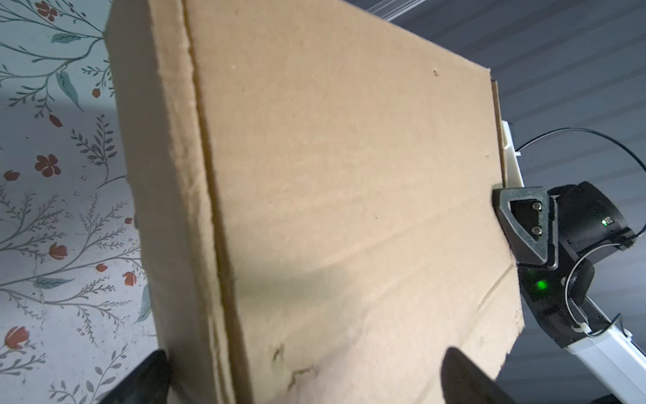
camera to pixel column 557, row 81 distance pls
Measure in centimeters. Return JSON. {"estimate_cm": 66.2}
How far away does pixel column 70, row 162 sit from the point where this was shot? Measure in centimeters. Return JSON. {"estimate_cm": 22.6}
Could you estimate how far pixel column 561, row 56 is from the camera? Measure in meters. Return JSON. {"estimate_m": 0.653}
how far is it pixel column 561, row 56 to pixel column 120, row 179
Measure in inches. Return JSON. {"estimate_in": 32.6}
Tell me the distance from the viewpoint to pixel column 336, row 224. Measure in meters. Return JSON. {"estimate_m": 0.103}
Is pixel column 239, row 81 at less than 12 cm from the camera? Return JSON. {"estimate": true}
